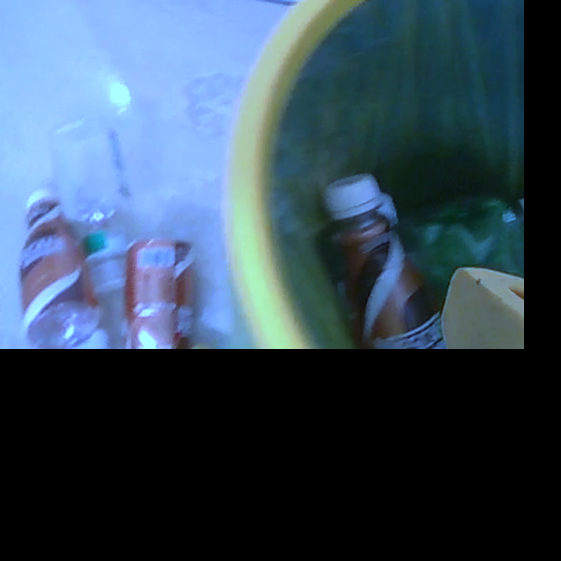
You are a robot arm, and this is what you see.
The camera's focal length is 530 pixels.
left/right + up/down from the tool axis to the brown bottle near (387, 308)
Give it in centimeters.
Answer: right: 9.8 cm, down: 17.4 cm
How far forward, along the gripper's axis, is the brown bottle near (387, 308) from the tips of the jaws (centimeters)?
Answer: 15.3 cm
